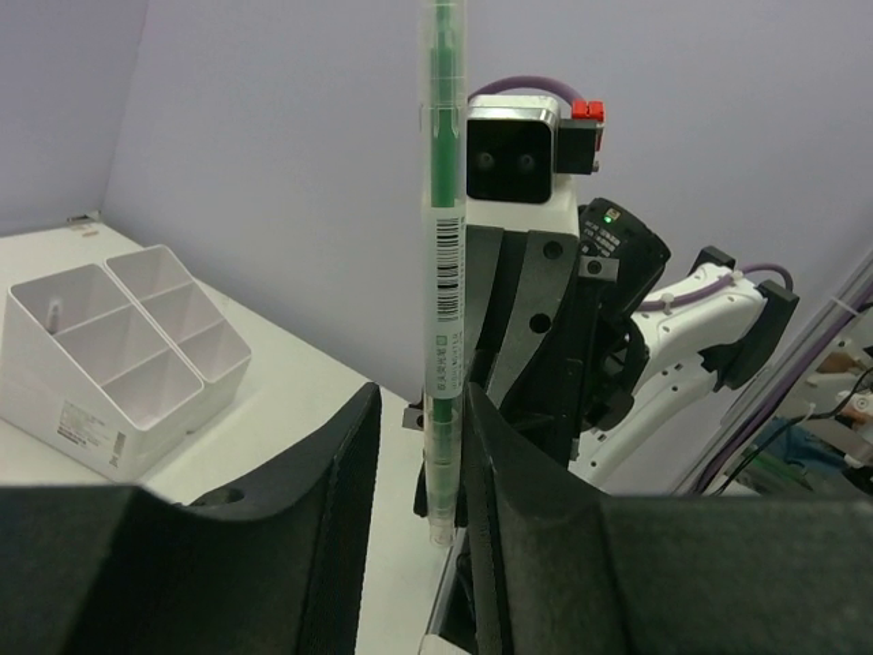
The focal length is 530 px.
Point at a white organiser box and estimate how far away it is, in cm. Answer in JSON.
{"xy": [123, 358], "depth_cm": 52.8}
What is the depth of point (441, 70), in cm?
10.4
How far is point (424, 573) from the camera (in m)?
0.552
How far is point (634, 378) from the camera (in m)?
0.362
